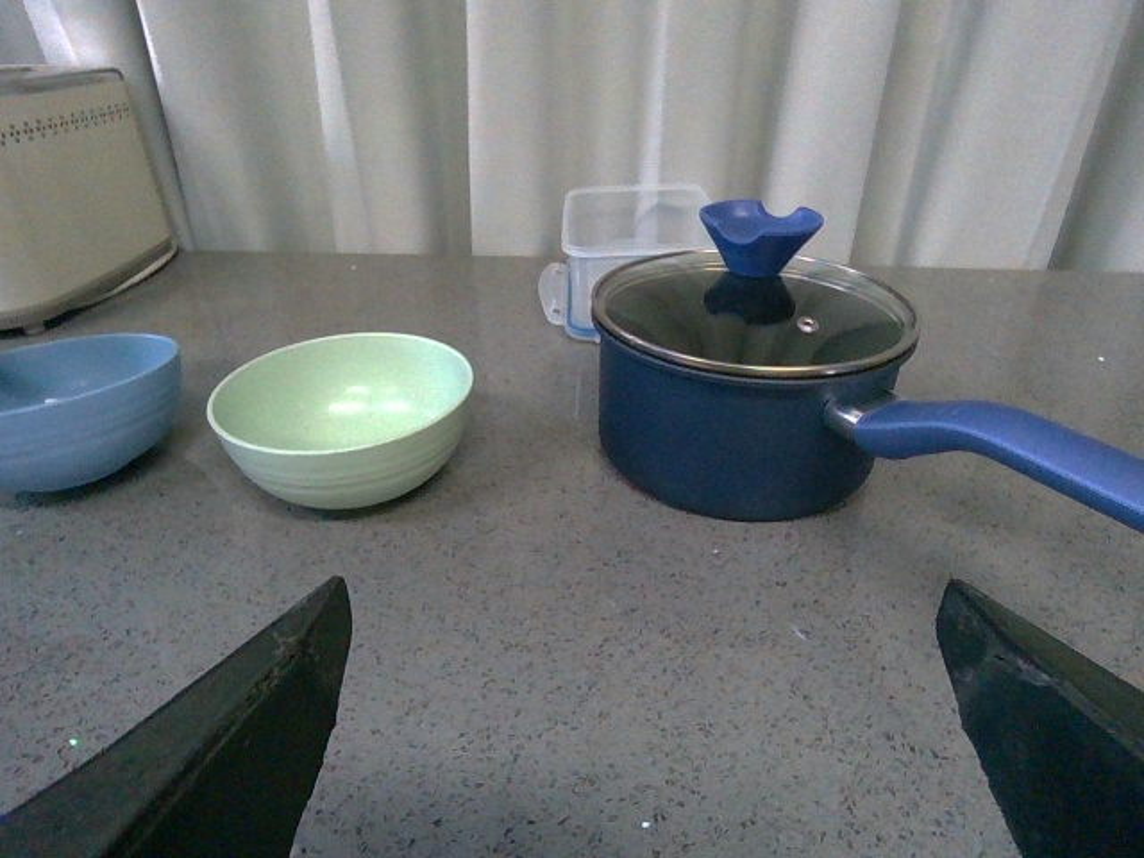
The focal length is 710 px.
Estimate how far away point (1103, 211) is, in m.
0.722
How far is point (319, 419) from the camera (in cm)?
42.5
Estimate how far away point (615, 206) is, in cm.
72.1
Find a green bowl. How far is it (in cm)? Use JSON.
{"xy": [344, 420], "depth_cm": 43.2}
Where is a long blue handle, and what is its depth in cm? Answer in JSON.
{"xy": [1098, 474], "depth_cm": 23.6}
